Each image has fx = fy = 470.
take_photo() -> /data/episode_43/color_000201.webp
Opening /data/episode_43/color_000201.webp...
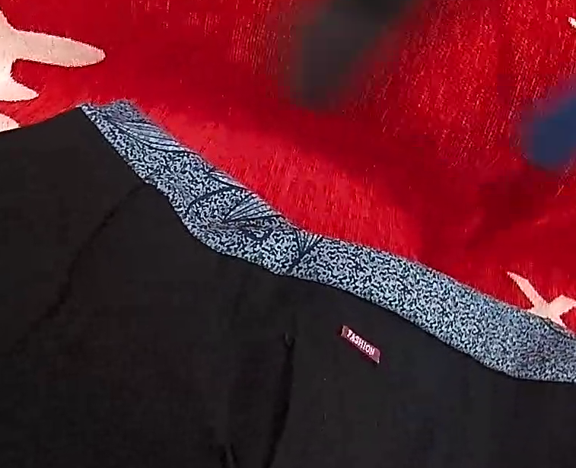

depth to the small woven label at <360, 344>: 15.5 centimeters.
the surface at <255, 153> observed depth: 24.3 centimeters.
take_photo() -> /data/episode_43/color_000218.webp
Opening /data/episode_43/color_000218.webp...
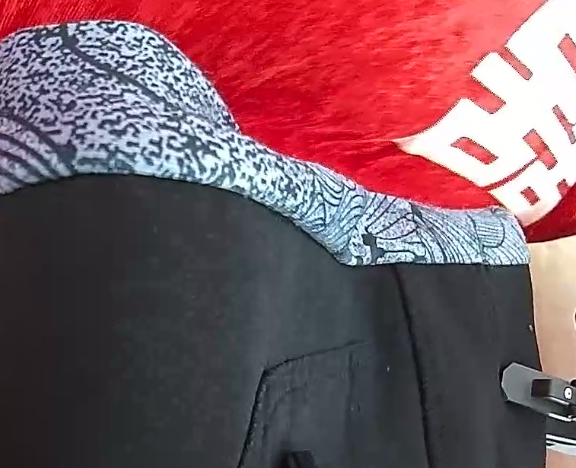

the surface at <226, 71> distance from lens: 20.9 centimeters.
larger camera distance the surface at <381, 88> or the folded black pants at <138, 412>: The surface at <381, 88>.
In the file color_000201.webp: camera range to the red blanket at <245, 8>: 20.8 centimeters.
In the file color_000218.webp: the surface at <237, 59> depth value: 20.4 centimeters.
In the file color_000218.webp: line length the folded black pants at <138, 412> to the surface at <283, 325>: 3.9 centimeters.
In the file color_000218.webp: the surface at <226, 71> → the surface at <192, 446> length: 17.5 centimeters.
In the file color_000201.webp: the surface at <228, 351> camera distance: 13.4 centimeters.
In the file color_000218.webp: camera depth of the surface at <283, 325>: 10.0 centimeters.
